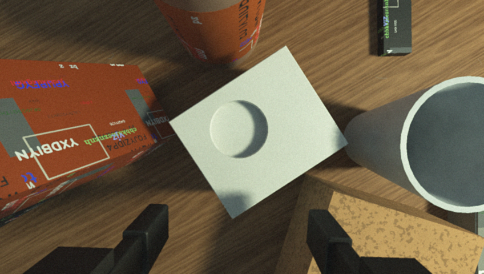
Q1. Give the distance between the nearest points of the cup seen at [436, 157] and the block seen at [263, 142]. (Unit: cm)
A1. 1.8 cm

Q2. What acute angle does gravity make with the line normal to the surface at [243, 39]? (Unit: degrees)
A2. 90°

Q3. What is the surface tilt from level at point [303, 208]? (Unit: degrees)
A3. 90°

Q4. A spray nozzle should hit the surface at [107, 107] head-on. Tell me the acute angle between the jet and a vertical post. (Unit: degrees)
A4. 62°

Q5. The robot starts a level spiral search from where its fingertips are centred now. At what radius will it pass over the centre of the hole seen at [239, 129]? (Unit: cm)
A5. 4.5 cm

